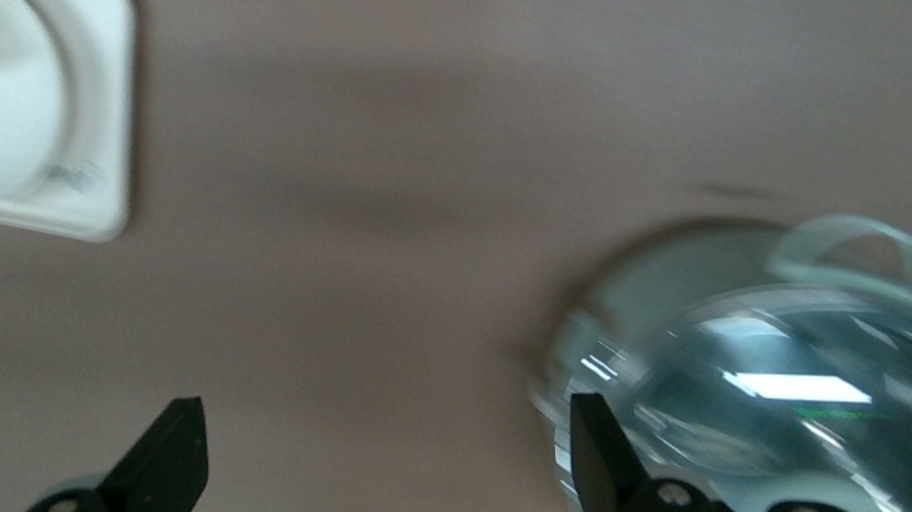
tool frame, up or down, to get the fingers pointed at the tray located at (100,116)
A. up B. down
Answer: A
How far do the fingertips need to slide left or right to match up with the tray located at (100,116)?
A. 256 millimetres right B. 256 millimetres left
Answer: B
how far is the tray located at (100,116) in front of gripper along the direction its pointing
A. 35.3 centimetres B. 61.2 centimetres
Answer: A
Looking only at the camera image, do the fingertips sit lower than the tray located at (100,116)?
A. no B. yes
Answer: B
